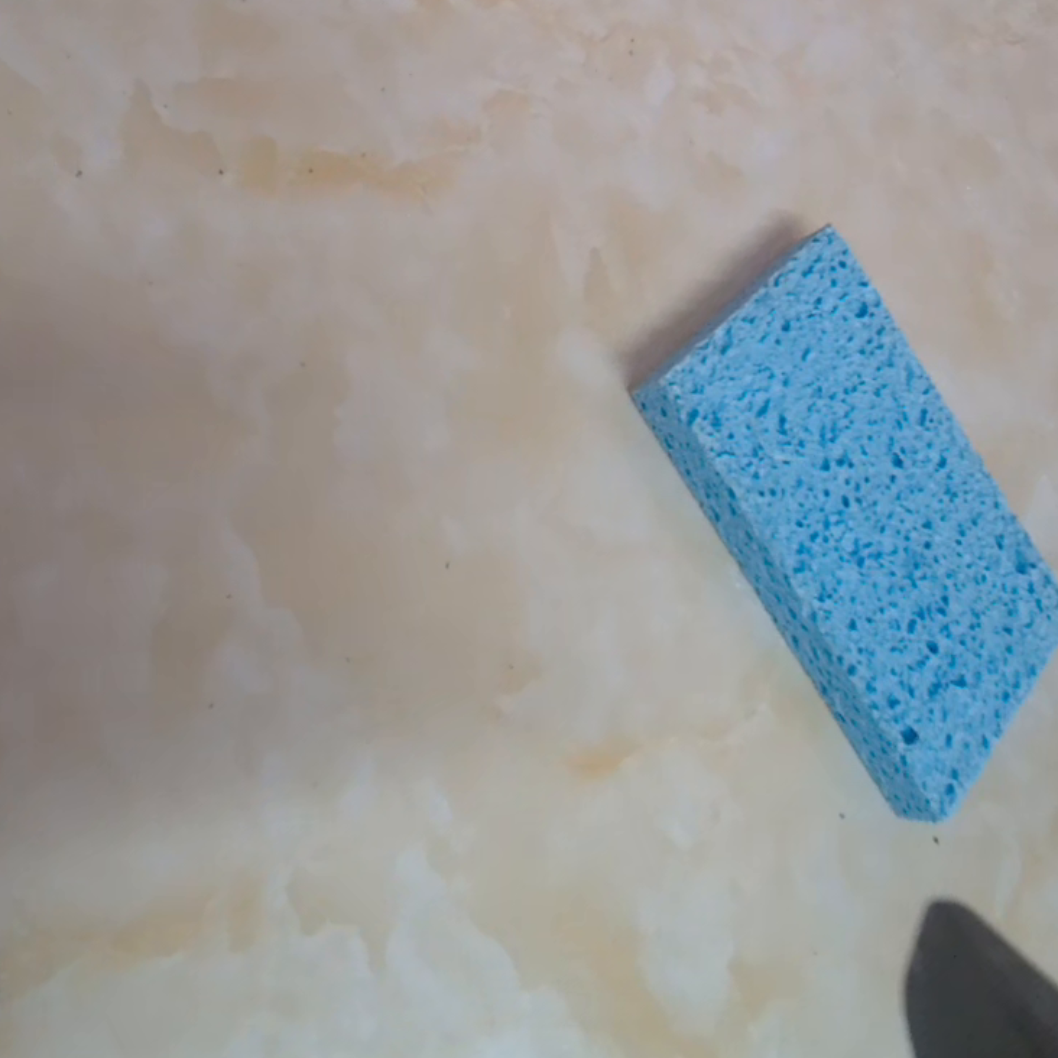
Q1. Rotate the picture 90 degrees anticlockwise: which edge, bottom or top, is the blue sponge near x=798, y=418 now closer to?
A1. top

Q2. For someone facing the lens head-on, which arm, left or right, would have to reach across their body to touch the blue sponge?
A2. right

